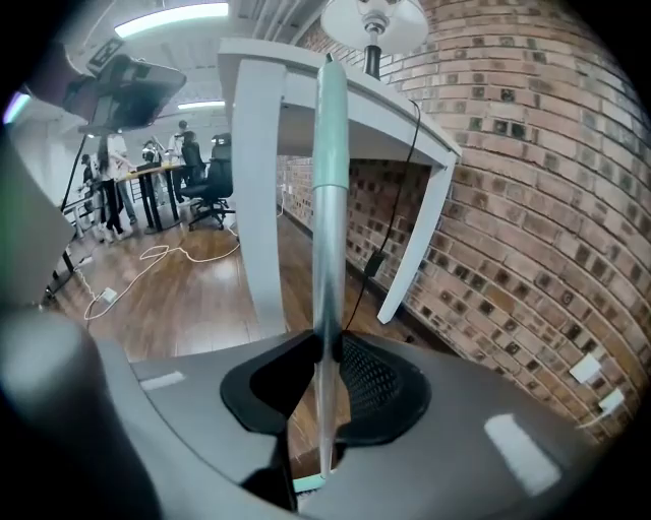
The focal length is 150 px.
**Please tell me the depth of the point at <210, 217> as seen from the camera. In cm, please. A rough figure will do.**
178 centimetres.

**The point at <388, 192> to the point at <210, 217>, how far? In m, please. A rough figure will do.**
2.23 metres.

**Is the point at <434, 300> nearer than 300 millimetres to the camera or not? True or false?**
False.

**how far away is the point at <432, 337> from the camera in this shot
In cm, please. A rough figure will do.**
55 centimetres.

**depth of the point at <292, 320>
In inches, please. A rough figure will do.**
26 inches.

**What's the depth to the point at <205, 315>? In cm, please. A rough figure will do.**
61 centimetres.

